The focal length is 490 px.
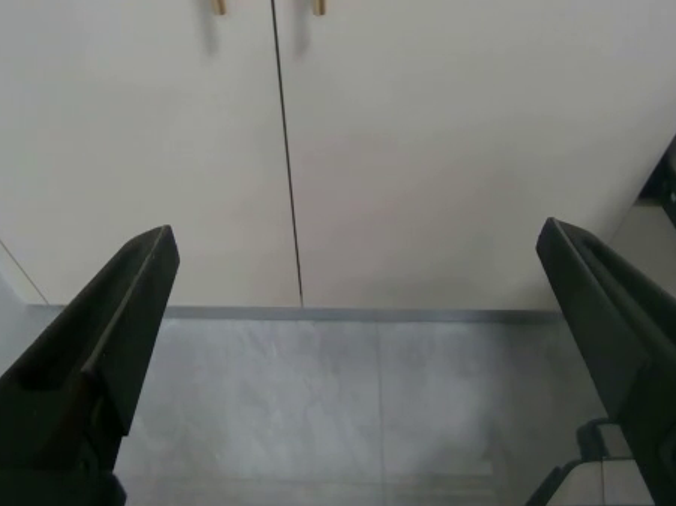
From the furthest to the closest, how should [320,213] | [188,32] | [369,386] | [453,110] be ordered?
[369,386] → [320,213] → [453,110] → [188,32]

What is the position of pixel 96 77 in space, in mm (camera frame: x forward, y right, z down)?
(448, -226, -165)

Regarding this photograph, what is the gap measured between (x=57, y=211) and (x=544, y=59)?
55.4 centimetres

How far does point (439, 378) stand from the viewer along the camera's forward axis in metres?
0.762

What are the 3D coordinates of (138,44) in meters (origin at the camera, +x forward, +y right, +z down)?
(0.425, -0.177, -0.185)

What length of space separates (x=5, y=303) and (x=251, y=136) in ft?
1.492

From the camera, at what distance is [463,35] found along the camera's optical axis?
0.426 metres

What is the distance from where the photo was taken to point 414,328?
81.6 cm

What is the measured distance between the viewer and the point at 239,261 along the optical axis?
2.124ft

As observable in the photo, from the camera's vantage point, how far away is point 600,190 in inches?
22.16

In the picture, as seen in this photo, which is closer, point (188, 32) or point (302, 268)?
point (188, 32)

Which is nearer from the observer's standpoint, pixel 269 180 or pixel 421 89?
pixel 421 89

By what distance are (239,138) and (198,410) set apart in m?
0.425

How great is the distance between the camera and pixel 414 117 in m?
0.487

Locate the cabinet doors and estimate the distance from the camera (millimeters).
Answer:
(447,135), 503 millimeters

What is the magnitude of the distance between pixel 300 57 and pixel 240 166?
143 mm

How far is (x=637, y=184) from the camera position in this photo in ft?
1.830

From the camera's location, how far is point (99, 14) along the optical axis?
40.5 cm

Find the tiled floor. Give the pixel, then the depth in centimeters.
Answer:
[326, 404], 72.7 centimeters
